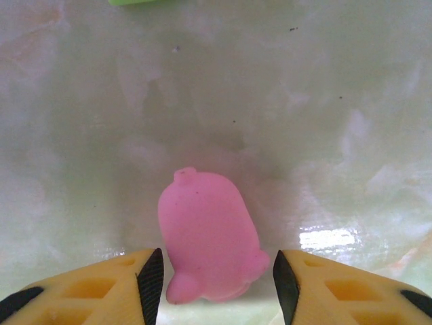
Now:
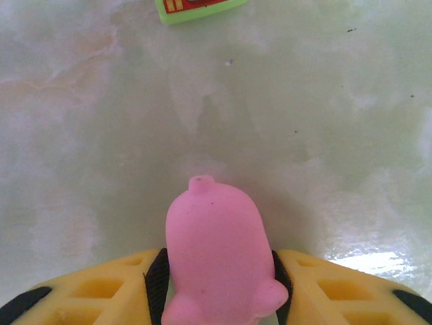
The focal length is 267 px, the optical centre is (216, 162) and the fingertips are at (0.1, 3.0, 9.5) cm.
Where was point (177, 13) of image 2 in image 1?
out of view
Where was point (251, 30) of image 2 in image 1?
[199, 20]
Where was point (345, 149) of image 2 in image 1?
[277, 141]
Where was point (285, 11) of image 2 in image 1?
[233, 4]
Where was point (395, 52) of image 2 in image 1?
[329, 54]
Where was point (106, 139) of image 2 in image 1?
[53, 115]
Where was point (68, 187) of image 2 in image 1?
[15, 159]
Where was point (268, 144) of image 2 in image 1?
[208, 131]
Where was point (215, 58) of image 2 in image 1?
[162, 43]
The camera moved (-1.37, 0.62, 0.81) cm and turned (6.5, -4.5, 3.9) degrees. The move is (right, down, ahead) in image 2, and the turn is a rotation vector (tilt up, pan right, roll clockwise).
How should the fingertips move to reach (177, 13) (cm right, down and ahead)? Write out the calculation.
In image 1: out of view, so can't triangulate
Depth by eye ~ 8.6 cm
Right of the camera = (x - centre x) * depth / focal length = (177 - 216) * 8.6 / 267 = -1.3 cm
Down from the camera = (y - centre y) * depth / focal length = (13 - 162) * 8.6 / 267 = -4.8 cm
Offset = (right, down, depth) - fingertips = (-1.3, -4.8, 8.6) - (0.1, 3.0, 9.5) = (-1.4, -7.8, -0.9) cm
Between the fingers? no
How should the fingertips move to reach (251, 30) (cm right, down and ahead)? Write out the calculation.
In image 1: (199, 20)
Lens distortion: small
Without the rotation = (199, 20) rotated by (-6.5, 4.5, -3.9) degrees = (212, 58)
Parallax in x = 212 - 251 = -39 px
Pixels from centre = 212 - 216 = -4 px
Depth = (focal length * move right - pixels from centre * move ahead) / parallax = (267 * (-1.37) - (-4) * 0.81) / (-39) = (-365.79 - (-3.24)) / (-39) = -362.55 / (-39) = 9.3 cm
Right of the camera = (x - centre x) * depth / focal length = (251 - 216) * 9.3 / 267 = 1.2 cm
Down from the camera = (y - centre y) * depth / focal length = (30 - 162) * 9.3 / 267 = -4.6 cm
Offset = (right, down, depth) - fingertips = (1.2, -4.6, 9.3) - (0.1, 3.0, 9.5) = (1.1, -7.6, -0.2) cm
Between the fingers? no
